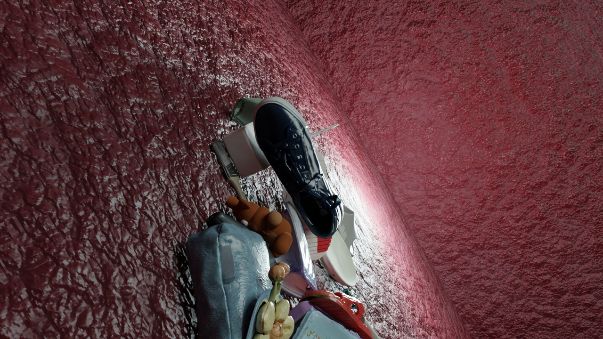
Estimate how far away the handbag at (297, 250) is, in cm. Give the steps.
Edges: (284, 203), (303, 295)
Actual span across the view ≈ 17.6 cm
Span in the image = √((303 - 284)² + (295 - 203)²) = 94 px
Focal length ≈ 430 px
Distance from the camera = focal length × actual span / span in the image = 430 × 17.6 / 94 = 80.5 cm
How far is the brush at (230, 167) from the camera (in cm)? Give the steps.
Edges: (214, 142), (243, 199)
Actual span across the view ≈ 11.9 cm
Span in the image = √((243 - 214)² + (199 - 142)²) = 64 px
Distance from the camera = focal length × actual span / span in the image = 430 × 11.9 / 64 = 80.0 cm
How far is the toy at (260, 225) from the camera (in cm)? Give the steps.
Edges: (229, 196), (286, 253)
Actual span across the view ≈ 13.4 cm
Span in the image = √((286 - 229)² + (253 - 196)²) = 81 px
Distance from the camera = focal length × actual span / span in the image = 430 × 13.4 / 81 = 71.1 cm
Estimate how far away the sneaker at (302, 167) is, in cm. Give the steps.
Edges: (261, 100), (337, 228)
Actual span across the view ≈ 27.7 cm
Span in the image = √((337 - 261)² + (228 - 100)²) = 149 px
Distance from the camera = focal length × actual span / span in the image = 430 × 27.7 / 149 = 79.9 cm
